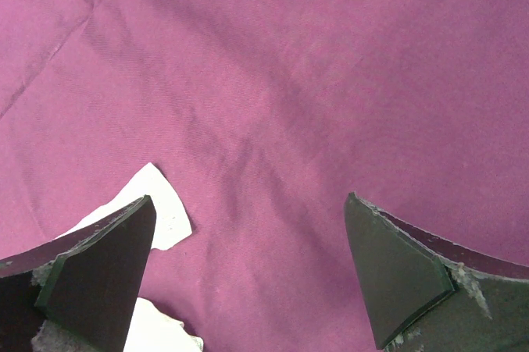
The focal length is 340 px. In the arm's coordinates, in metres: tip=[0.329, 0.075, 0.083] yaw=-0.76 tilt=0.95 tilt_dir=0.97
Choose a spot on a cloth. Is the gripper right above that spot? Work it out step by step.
Cloth: pixel (298, 90)
Going straight down, the gripper lands at: (274, 196)
Offset right in the picture ≈ 0.017 m
Offset up in the picture ≈ 0.068 m
Picture right, in the arm's axes = (cos(yaw), sin(yaw)) = (cos(-0.76), sin(-0.76)) = (0.725, -0.689)
Picture up, in the arm's axes = (-sin(yaw), cos(yaw)) = (0.689, 0.725)
Move = offset right · picture right + offset up · picture up = 0.017 · (0.725, -0.689) + 0.068 · (0.689, 0.725) = (0.059, 0.038) m
Target = tip + move = (0.329, 0.075) + (0.059, 0.038) = (0.388, 0.113) m
Distance to move = √(0.059² + 0.038²) = 0.070 m
Lined up (within 0.02 m)? 0.070 ≥ 0.02, so no
